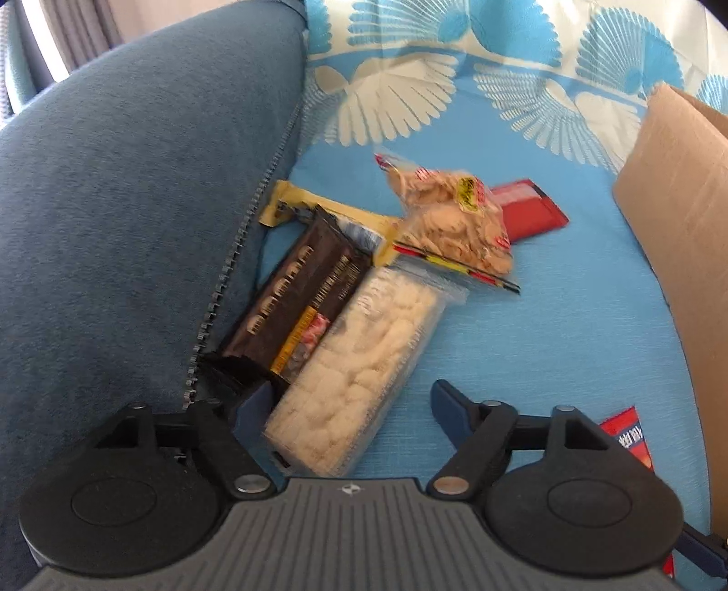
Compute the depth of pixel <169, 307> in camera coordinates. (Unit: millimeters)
125 millimeters

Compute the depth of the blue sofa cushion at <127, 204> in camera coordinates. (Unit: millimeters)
102 millimeters

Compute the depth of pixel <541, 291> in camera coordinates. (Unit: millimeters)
194 millimeters

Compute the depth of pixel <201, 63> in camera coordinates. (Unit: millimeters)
152 millimeters

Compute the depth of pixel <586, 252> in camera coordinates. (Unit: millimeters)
207 millimeters

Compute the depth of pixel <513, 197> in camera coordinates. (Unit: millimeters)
230 millimeters

